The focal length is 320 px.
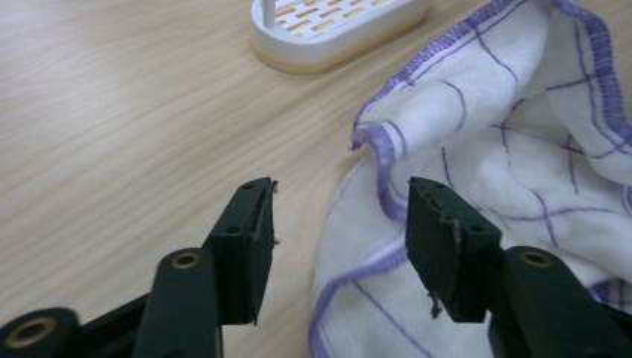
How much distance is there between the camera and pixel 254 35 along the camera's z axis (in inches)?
8.55

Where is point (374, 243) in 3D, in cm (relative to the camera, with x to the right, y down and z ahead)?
(3.0, 3.3, 16.6)

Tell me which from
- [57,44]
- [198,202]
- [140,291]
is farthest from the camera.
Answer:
[57,44]

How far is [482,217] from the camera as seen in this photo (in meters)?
0.078

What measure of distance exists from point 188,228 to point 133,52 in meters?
0.139

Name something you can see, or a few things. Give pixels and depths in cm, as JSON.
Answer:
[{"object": "cloth", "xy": [507, 134], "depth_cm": 20.1}]

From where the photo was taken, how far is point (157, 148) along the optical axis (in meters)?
0.181

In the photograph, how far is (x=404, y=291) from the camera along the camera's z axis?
155mm

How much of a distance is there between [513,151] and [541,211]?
4.3cm

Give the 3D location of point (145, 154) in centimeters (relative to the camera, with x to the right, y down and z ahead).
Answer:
(-9.4, -1.4, 17.8)

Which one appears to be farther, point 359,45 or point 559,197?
point 359,45

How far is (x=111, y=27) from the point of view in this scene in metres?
0.228

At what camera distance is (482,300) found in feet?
0.243

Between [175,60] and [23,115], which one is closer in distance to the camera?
[23,115]

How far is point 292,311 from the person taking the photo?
0.476 feet

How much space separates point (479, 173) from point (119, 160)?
200mm

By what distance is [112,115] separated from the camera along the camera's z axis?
189 mm

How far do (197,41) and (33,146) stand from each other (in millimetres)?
121
